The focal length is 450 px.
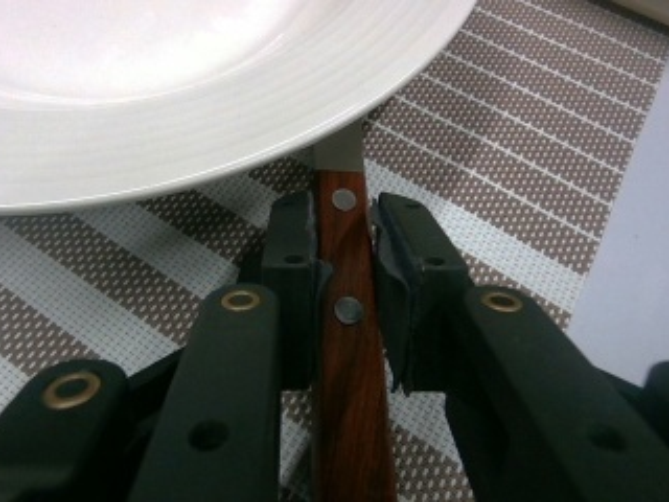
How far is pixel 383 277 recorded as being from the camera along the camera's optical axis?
0.288 feet

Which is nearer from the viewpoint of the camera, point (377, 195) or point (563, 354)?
point (563, 354)

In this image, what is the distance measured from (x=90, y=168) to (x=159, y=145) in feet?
0.042

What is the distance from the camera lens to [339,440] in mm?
77

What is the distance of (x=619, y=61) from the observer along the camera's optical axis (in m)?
0.148

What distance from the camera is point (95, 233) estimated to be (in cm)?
10.7

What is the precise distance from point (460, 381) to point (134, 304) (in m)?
0.071

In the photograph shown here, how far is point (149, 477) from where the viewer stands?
4.5 cm

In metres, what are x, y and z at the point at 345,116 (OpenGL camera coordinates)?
(0.002, 0.026, -0.087)

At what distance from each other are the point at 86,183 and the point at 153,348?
4.0cm

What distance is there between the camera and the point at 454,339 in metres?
0.077

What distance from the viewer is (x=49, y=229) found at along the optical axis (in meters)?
0.107

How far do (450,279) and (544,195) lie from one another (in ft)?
0.205

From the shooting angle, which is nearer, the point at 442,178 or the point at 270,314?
the point at 270,314

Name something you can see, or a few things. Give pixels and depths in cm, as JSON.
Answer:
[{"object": "striped woven placemat", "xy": [521, 166], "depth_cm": 12.6}, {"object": "knife", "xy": [348, 346], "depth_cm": 8.6}, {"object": "round white ceramic plate", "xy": [134, 84], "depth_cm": 11.6}]

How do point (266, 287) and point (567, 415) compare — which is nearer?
point (567, 415)

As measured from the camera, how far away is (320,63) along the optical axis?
0.098m

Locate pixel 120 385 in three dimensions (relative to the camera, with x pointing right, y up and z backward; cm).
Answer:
(-2.9, -1.8, -6.0)
